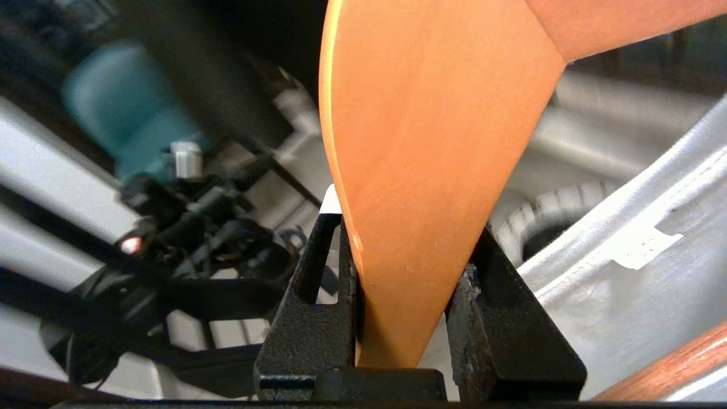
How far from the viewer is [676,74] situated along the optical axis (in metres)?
0.766

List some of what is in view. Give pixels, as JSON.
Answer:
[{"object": "white garment", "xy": [625, 284]}]
